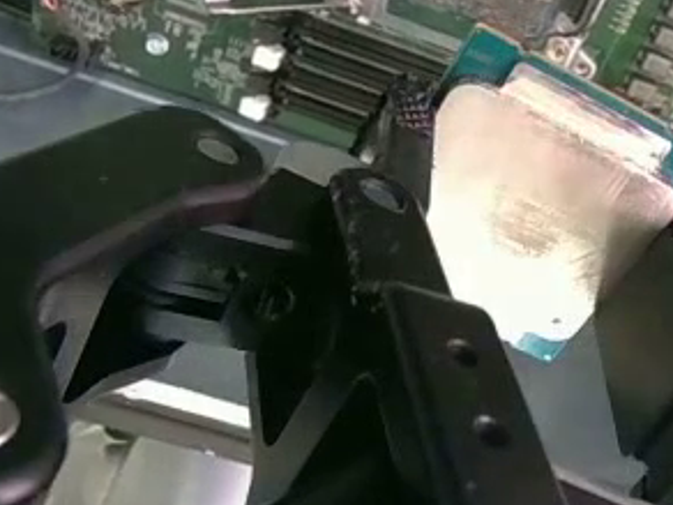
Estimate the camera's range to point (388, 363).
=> 3.3 in
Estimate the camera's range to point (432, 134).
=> 5.2 in
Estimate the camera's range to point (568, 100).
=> 5.3 in
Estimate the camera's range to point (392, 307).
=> 3.5 in
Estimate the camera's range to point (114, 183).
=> 3.7 in
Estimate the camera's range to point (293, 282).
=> 4.3 in
